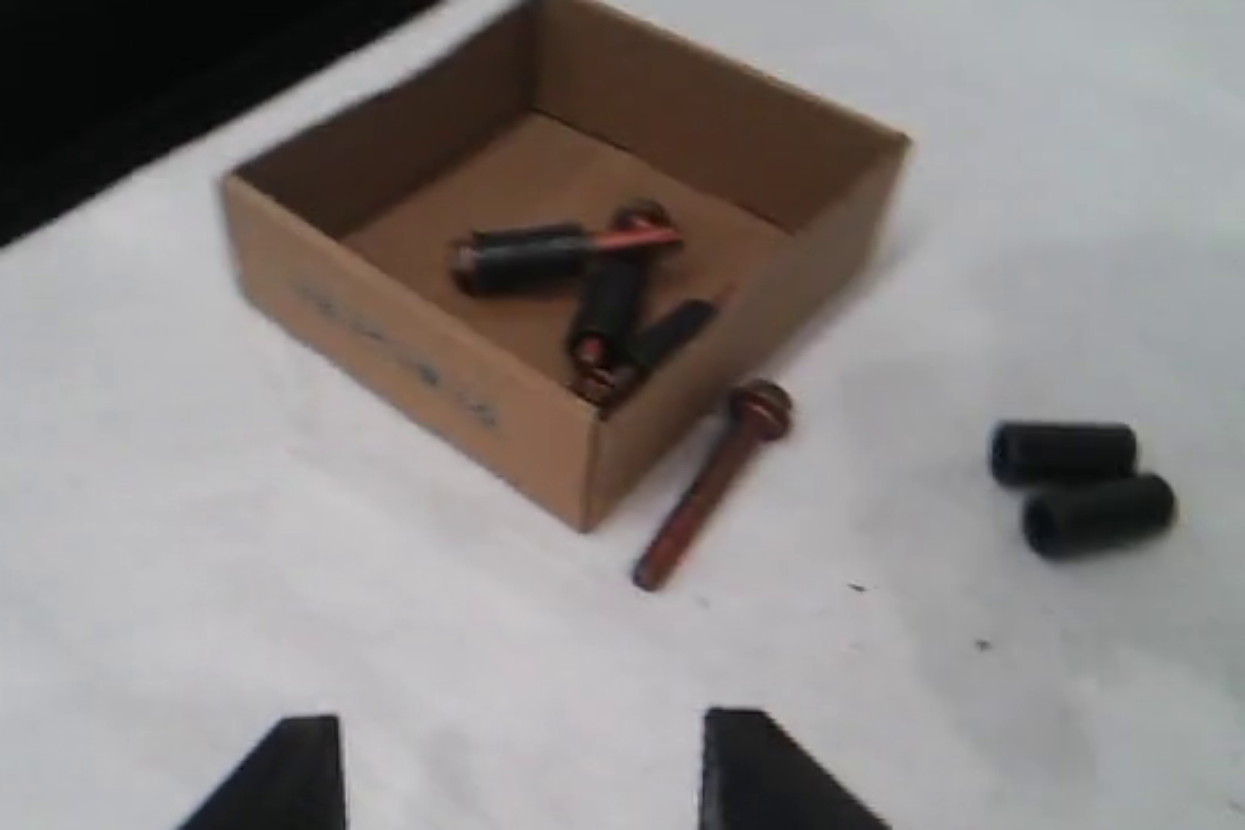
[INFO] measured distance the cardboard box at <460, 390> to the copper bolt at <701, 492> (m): 0.073
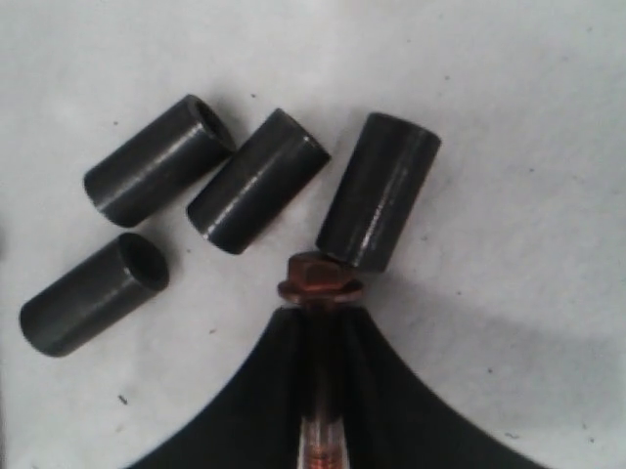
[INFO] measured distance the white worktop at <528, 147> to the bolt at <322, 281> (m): 0.058
